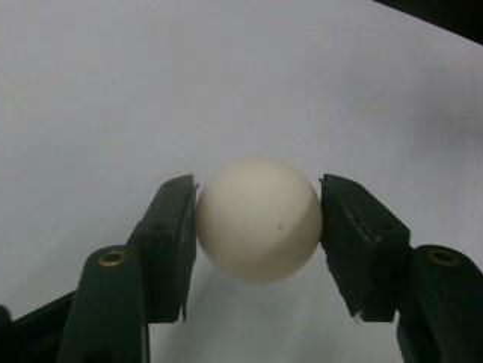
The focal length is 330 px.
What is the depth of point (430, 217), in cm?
18.7
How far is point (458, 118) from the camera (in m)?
0.250
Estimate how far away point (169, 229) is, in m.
0.072
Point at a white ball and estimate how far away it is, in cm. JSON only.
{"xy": [258, 212], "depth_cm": 7.5}
